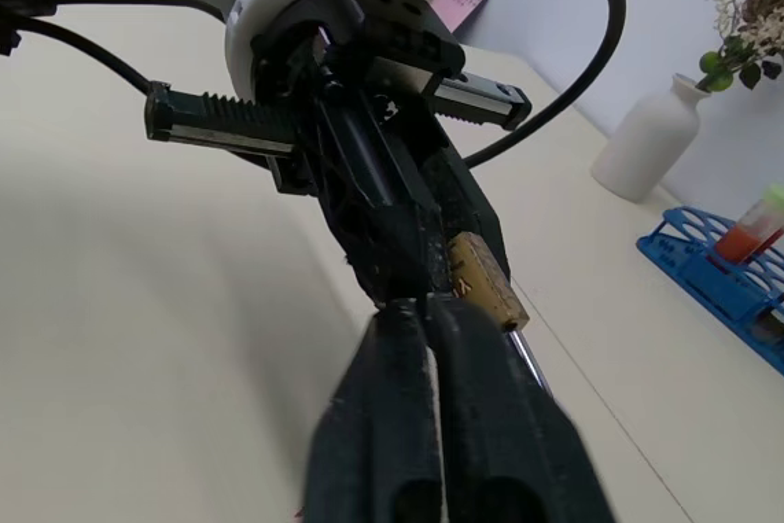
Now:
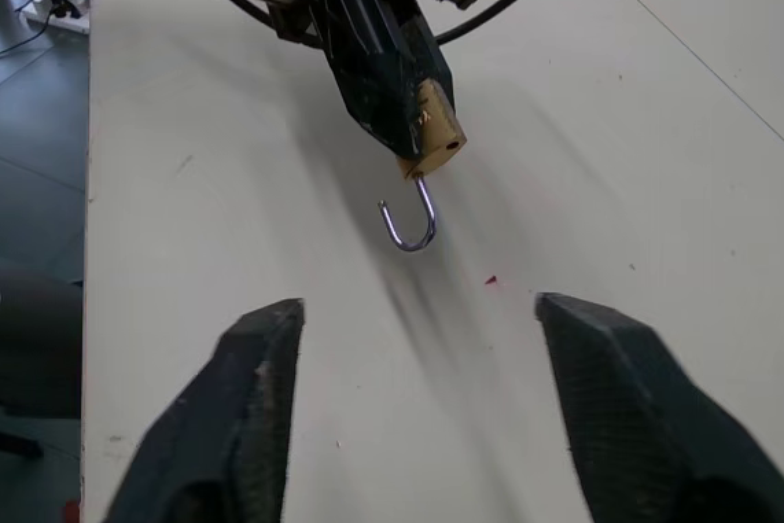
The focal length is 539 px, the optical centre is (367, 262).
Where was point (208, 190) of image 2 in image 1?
[17, 399]
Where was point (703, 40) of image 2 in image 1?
[516, 255]
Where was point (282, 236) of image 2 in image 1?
[95, 460]
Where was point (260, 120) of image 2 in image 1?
[93, 315]
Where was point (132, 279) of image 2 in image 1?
out of view
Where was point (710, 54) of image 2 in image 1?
[521, 268]
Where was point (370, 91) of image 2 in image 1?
moved
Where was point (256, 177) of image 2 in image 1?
[76, 385]
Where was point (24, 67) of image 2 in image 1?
out of view
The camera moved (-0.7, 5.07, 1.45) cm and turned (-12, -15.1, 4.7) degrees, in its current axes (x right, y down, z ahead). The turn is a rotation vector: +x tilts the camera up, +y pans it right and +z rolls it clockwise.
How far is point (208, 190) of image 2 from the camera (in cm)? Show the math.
In image 1: (17, 399)
Lens distortion: small
With the camera's turn undone = (17, 399) rotated by (12, 15.1, -4.7) degrees = (206, 293)
Parallax in y = 293 - 190 = 103 px
Pixels from centre = 293 - 262 = 31 px
Depth = (focal length · move down - pixels from centre · move ahead) / parallax = (539 · 5.07 - 31 · 1.45) / 103 = (2732.73 - 44.95) / 103 = 2687.78 / 103 = 26.1 cm
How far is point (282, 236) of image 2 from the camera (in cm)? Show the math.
In image 1: (95, 460)
Lens distortion: small
With the camera's turn undone = (95, 460) rotated by (12, 15.1, -4.7) degrees = (275, 341)
Parallax in y = 341 - 236 = 105 px
Pixels from centre = 341 - 262 = 79 px
Depth = (focal length · move down - pixels from centre · move ahead) / parallax = (539 · 5.07 - 79 · 1.45) / 105 = (2732.73 - 114.55) / 105 = 2618.18 / 105 = 24.9 cm
